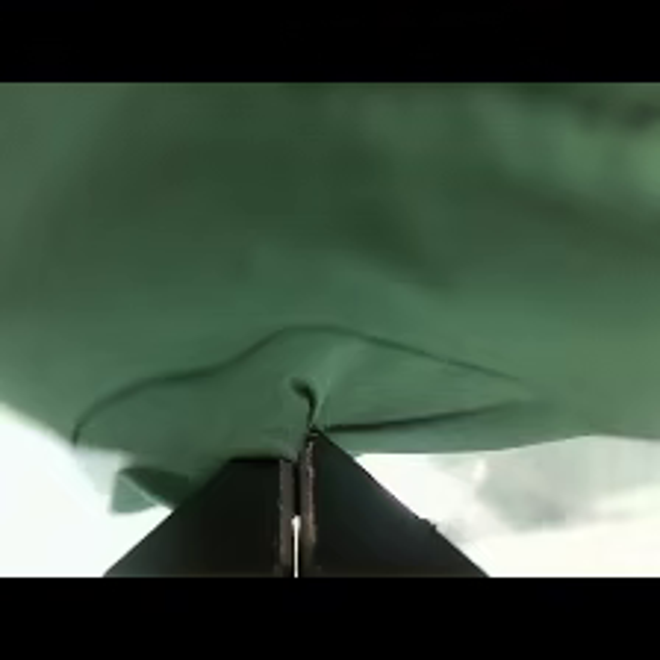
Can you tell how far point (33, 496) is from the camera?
10.6 inches
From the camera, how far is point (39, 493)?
10.7 inches
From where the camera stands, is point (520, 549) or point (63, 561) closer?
Point (63, 561)
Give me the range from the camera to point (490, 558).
16.1 inches
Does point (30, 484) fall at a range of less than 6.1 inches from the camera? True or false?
False
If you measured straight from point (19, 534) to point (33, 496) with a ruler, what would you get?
0.7 inches
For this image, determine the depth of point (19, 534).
10.7 inches
